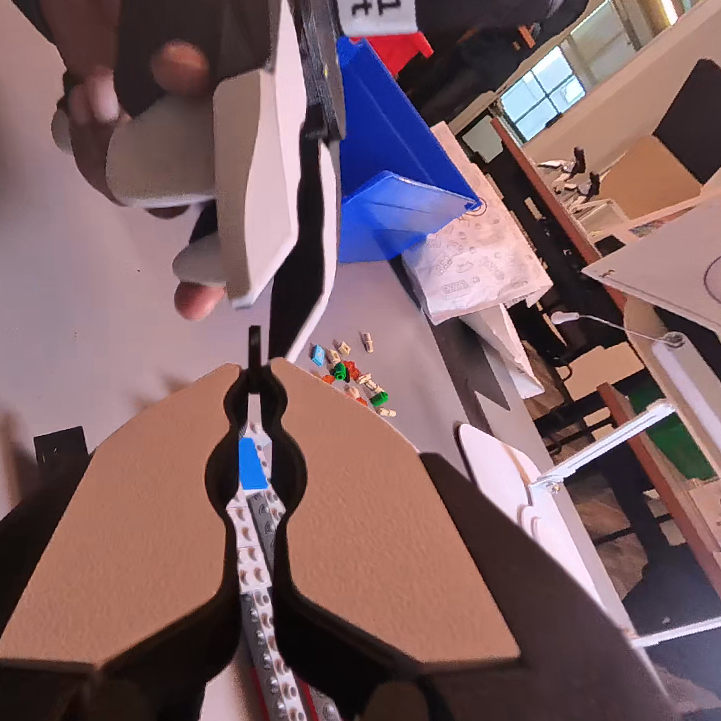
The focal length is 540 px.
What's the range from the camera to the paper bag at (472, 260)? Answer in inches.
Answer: I'd say 24 inches.
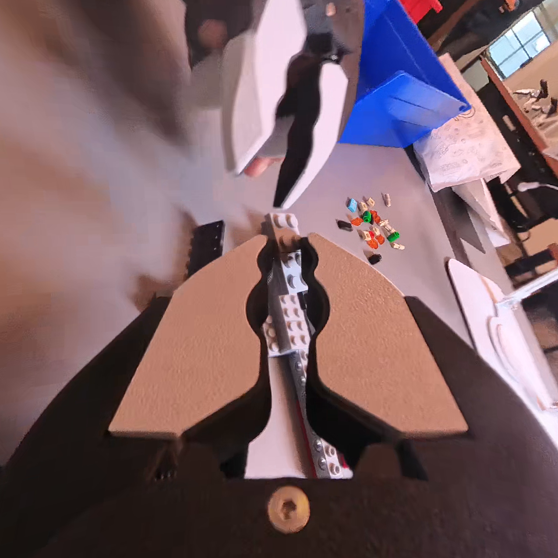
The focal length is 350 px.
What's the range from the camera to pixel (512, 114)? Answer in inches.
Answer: I'd say 73 inches.
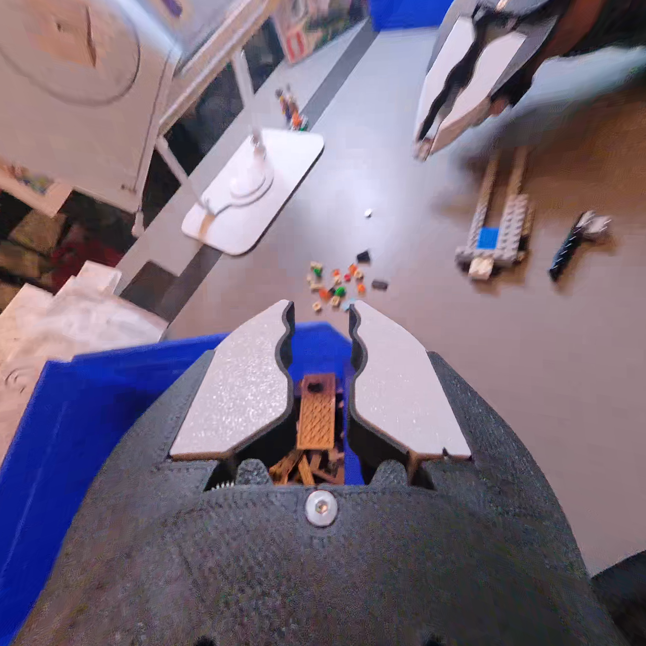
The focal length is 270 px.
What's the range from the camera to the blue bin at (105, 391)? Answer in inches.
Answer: I'd say 12 inches.
